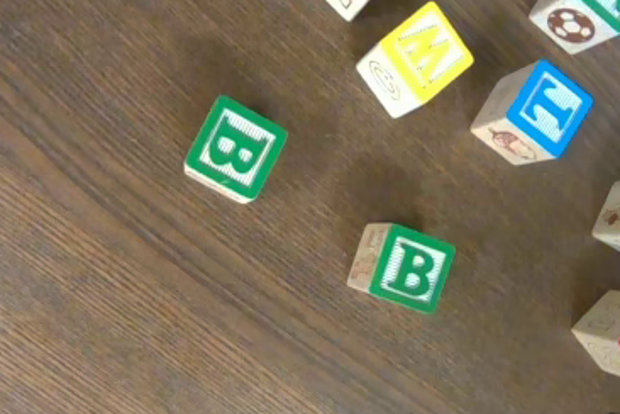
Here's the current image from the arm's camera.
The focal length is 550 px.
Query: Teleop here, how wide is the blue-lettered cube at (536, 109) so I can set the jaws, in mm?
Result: 40 millimeters
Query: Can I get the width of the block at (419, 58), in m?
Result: 0.039 meters
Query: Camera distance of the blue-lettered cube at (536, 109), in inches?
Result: 8.9 inches
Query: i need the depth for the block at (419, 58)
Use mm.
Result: 216 millimeters
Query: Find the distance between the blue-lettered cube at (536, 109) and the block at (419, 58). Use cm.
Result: 5.4 centimeters
